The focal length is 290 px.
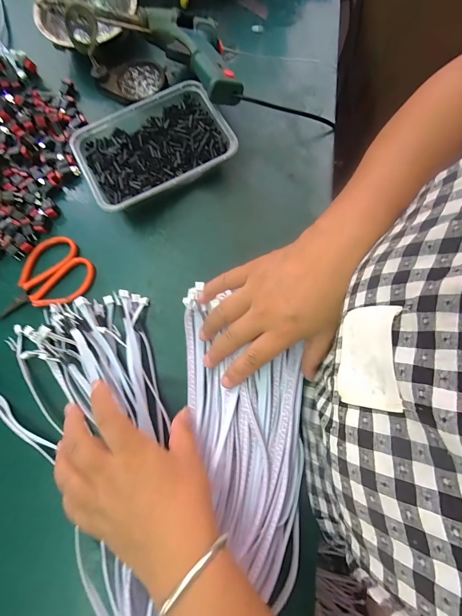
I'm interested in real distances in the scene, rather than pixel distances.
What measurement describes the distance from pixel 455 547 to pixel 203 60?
43.8 centimetres

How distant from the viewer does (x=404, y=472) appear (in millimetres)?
138

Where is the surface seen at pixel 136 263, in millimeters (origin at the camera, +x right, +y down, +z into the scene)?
(-109, -51, 333)

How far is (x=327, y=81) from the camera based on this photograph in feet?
1.183

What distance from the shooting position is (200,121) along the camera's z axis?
0.330 metres

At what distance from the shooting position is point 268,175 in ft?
1.153

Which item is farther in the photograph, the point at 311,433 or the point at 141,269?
the point at 141,269

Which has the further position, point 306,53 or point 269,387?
point 306,53

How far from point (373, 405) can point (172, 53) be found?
399 millimetres

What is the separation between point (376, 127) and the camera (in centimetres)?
86.9

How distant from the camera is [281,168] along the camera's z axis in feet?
1.151

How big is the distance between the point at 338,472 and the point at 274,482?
106mm

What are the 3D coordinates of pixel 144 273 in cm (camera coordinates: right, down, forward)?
(-9.9, -3.9, 32.9)

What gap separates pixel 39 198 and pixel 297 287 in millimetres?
320

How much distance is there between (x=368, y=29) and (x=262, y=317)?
0.826 meters

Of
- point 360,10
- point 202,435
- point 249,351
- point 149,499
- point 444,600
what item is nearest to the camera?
point 444,600

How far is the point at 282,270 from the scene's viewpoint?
23.8 centimetres

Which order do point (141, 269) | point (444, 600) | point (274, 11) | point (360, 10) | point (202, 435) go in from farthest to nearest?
point (360, 10)
point (274, 11)
point (141, 269)
point (202, 435)
point (444, 600)

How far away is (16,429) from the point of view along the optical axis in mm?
282

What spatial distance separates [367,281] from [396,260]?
0.068 ft

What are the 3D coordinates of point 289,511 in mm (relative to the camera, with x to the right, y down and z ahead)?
(52, 180, 254)

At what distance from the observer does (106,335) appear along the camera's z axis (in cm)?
29.6
